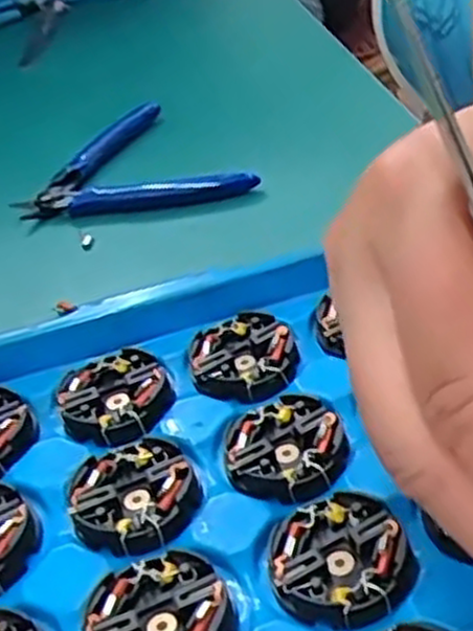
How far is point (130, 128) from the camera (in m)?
0.427
